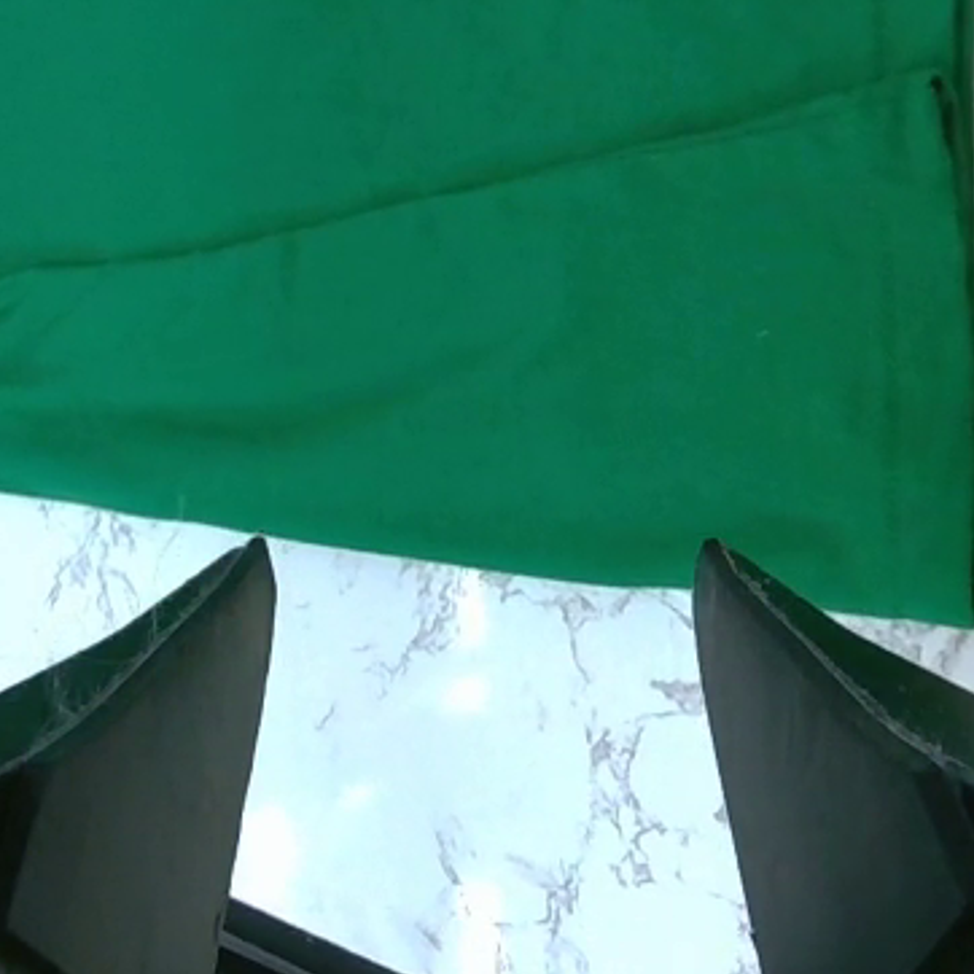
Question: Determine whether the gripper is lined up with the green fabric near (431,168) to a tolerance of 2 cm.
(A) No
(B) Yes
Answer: (A) No

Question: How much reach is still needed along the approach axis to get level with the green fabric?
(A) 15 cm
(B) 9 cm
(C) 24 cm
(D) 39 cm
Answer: (A) 15 cm

